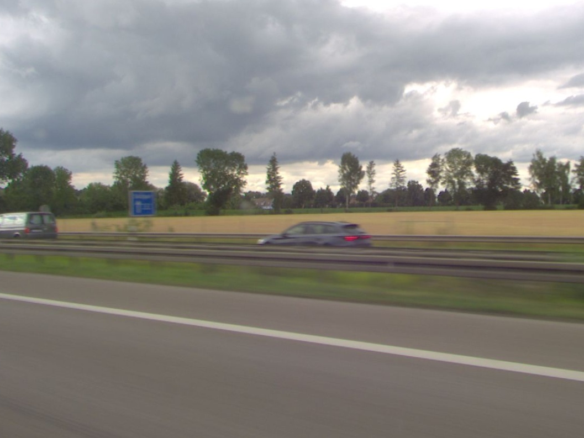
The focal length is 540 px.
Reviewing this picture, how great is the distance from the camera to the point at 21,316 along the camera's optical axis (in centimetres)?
925

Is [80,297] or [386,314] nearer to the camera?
[386,314]

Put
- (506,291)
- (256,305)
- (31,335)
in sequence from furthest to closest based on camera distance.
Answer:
(506,291), (256,305), (31,335)

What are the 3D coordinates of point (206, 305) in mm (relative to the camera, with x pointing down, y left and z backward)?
(1481, 1474, -9998)

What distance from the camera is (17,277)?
15.7 metres

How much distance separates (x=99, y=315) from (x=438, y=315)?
5.38m

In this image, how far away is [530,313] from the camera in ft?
26.3

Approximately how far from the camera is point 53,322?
28.7 ft

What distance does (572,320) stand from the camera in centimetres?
749

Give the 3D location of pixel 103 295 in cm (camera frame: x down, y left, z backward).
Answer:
(148, 371, -1162)

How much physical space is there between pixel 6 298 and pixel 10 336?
4151 millimetres

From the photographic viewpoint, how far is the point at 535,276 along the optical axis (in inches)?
330

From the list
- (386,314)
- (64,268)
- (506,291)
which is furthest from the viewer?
(64,268)

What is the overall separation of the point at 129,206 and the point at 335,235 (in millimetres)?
25838

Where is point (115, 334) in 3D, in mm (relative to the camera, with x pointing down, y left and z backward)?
(1469, 2287, -7612)

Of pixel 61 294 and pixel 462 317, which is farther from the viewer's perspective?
pixel 61 294

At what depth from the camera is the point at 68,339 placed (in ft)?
24.2

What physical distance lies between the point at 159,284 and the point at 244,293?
2799 millimetres

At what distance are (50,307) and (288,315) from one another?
432 centimetres

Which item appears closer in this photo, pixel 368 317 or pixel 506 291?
pixel 368 317

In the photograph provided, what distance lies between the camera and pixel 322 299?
10.4 meters

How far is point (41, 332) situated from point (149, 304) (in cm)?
250

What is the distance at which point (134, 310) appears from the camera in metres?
9.52
